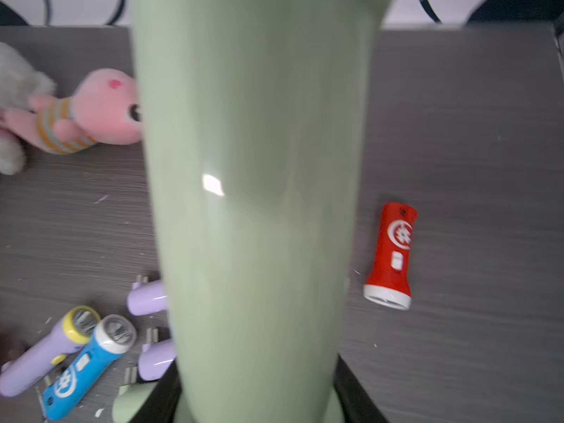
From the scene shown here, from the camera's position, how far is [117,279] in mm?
319

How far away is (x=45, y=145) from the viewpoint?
0.32m

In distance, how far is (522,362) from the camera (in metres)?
0.28

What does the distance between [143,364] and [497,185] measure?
0.49 meters

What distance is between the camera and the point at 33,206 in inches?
13.89

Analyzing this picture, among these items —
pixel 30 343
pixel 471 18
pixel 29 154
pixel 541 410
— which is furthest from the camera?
pixel 471 18

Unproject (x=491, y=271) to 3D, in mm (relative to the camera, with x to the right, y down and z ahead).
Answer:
(252, 68, 309)

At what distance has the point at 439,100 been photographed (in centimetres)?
37.7

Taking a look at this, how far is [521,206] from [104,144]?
0.62m

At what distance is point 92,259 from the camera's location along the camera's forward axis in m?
0.33

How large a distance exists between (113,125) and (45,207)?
7.50 inches

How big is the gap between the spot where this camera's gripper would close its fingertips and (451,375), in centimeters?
29.6

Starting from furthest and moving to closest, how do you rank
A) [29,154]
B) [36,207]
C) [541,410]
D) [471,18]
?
1. [471,18]
2. [29,154]
3. [36,207]
4. [541,410]

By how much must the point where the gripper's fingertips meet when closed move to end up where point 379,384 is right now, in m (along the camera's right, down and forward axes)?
(0.118, 0.134, 0.185)

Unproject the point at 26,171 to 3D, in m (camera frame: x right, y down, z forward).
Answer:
(-0.438, -0.064, 0.370)

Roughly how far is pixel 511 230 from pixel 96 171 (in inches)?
23.59

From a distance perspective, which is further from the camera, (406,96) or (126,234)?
(406,96)

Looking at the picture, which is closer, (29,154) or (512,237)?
(512,237)

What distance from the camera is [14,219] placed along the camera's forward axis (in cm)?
34.8

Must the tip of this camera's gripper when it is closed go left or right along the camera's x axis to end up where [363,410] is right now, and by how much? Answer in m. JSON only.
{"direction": "right", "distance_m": 0.029}

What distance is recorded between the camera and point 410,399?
275 millimetres

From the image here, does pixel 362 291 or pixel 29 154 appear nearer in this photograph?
pixel 362 291

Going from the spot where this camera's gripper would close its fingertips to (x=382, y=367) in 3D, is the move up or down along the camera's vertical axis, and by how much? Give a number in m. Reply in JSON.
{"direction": "down", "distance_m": 0.118}

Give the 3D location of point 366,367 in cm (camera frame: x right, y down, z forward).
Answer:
(9.7, 17.0, 28.4)

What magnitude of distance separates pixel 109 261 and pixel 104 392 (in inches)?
6.15

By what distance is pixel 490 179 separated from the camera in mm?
340

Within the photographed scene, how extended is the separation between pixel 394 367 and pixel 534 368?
0.15 metres
